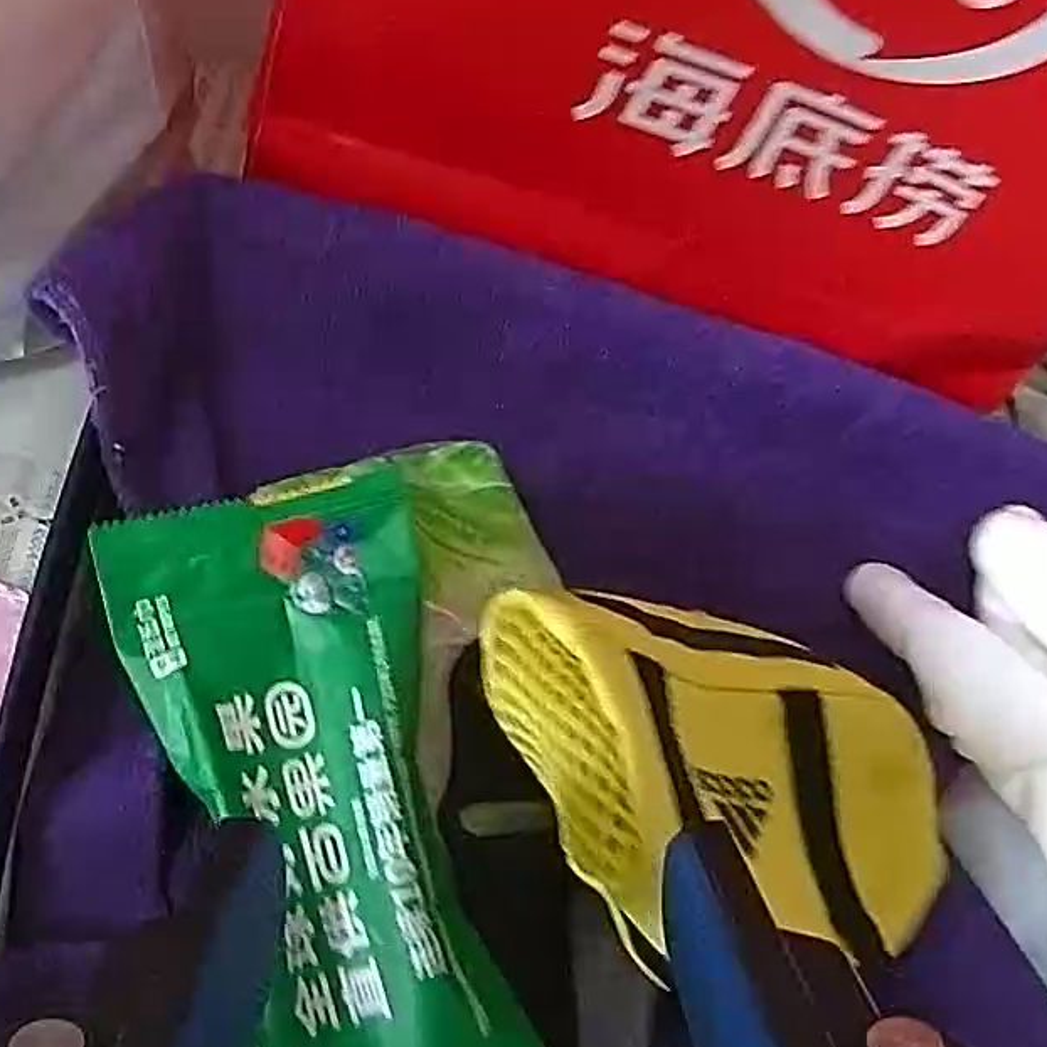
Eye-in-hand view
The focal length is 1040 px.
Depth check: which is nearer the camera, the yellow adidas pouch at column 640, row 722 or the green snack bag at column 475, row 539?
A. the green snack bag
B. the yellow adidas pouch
B
